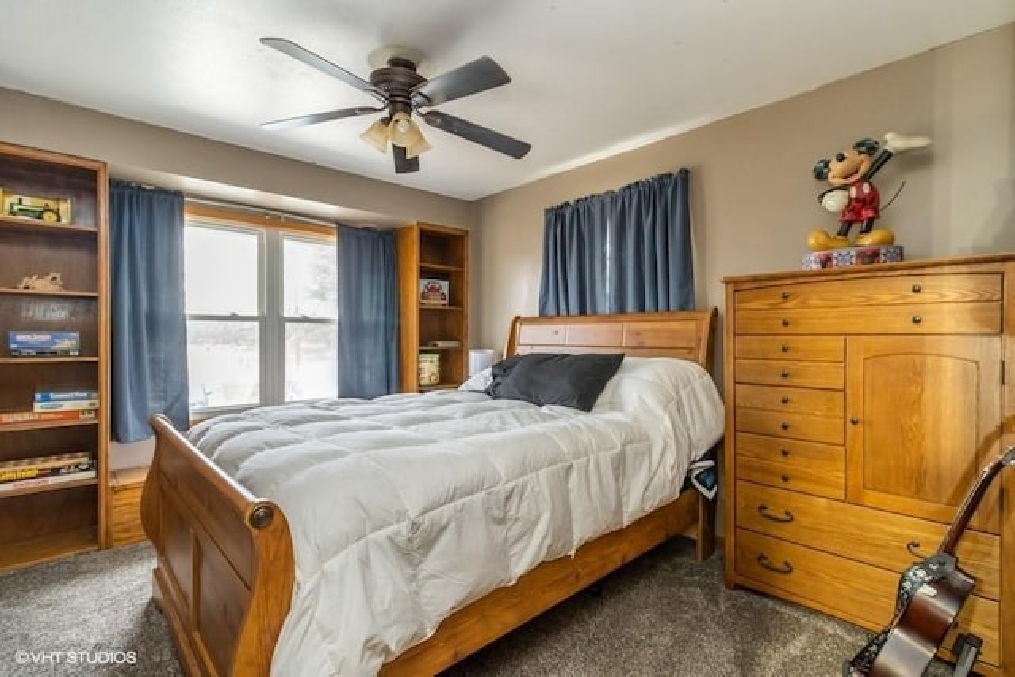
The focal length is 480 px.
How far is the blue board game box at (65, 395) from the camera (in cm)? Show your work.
Edge pixels: (33, 396), (97, 394)
True span ≈ 36.0 cm
Span in pixels = √((97 - 33)² + (396 - 394)²) = 64 px
Distance = focal length × true span / span in pixels = 480 × 36.0 / 64 = 270.0 cm
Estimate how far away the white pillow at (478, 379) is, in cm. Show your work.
Edge pixels: (458, 390), (492, 373)
True span ≈ 25.3 cm
Span in pixels = √((492 - 458)² + (390 - 373)²) = 38 px
Distance = focal length × true span / span in pixels = 480 × 25.3 / 38 = 319.6 cm
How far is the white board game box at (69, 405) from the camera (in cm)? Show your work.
Edge pixels: (32, 407), (98, 404)
True span ≈ 36.5 cm
Span in pixels = √((98 - 32)² + (407 - 404)²) = 66 px
Distance = focal length × true span / span in pixels = 480 × 36.5 / 66 = 265.5 cm
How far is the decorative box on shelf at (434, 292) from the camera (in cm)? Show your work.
Edge pixels: (418, 292), (449, 292)
True span ≈ 28.2 cm
Span in pixels = 449 - 418 = 31 px
Distance = focal length × true span / span in pixels = 480 × 28.2 / 31 = 436.6 cm
